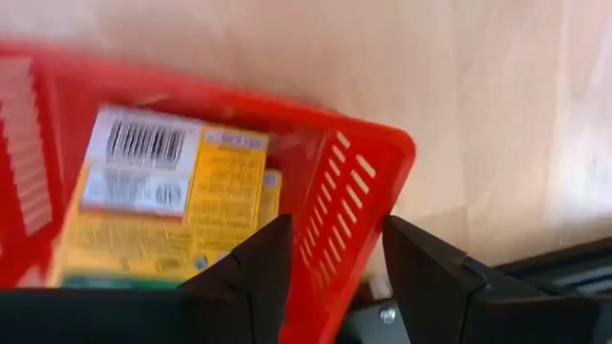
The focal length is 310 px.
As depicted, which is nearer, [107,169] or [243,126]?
[107,169]

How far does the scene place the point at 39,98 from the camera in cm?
12.7

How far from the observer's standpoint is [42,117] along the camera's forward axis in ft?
0.427

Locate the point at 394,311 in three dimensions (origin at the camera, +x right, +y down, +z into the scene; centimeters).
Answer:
(5.2, 8.2, 18.5)

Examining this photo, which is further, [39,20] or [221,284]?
[39,20]

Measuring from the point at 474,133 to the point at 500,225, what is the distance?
68 millimetres

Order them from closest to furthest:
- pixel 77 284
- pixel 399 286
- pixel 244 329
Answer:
pixel 244 329 < pixel 399 286 < pixel 77 284

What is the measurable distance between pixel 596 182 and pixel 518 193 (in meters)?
0.046

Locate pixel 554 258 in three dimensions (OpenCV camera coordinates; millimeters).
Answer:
(158, 54, 197)

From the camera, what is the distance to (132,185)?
0.119m

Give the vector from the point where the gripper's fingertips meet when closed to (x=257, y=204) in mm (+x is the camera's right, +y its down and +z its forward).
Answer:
(-31, -7, 20)

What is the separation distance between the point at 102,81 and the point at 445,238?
0.641 feet

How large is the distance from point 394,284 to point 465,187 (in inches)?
3.99

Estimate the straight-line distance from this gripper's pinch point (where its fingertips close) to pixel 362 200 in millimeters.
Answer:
15

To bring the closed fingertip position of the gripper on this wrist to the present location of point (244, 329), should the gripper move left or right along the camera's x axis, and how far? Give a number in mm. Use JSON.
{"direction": "left", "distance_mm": 21}

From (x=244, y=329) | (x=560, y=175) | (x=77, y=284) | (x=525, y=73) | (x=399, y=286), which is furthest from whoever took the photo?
(x=560, y=175)

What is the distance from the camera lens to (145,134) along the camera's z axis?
122 mm

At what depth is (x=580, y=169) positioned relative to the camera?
6.74 inches

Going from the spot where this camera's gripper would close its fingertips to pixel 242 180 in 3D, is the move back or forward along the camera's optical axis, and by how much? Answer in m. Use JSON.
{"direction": "forward", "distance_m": 0.019}

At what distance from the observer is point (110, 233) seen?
0.382 feet

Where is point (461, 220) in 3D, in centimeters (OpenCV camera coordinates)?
(9.0, 2.7, 18.2)

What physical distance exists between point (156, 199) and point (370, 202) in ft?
0.270

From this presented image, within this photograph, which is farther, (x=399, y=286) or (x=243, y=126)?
(x=243, y=126)

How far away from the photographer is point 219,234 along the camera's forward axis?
4.87 inches

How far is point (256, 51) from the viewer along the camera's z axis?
13.0 centimetres

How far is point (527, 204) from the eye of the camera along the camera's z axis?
180 mm

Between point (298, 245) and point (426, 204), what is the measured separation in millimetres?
75
